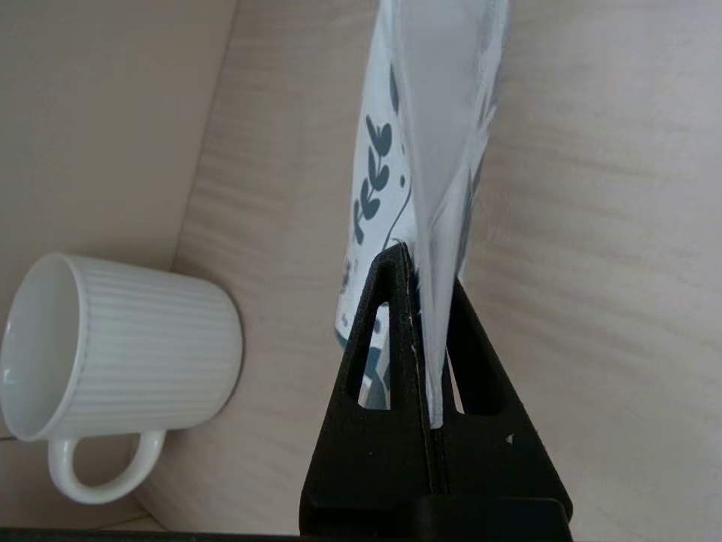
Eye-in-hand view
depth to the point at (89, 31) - 30 cm
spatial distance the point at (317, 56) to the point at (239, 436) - 23 cm
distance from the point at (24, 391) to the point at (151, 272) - 9 cm
